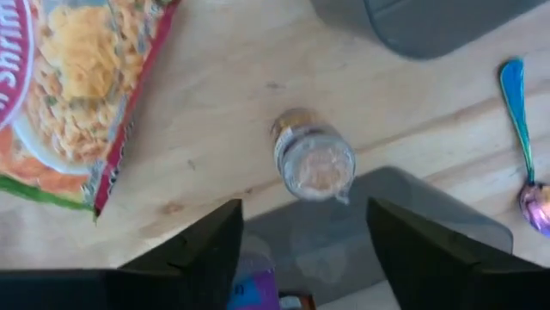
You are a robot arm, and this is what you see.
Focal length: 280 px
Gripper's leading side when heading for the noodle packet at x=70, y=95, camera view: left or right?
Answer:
left
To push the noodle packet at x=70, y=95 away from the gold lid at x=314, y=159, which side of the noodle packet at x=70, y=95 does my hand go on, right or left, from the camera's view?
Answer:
right
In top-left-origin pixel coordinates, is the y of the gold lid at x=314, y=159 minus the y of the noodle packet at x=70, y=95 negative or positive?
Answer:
positive
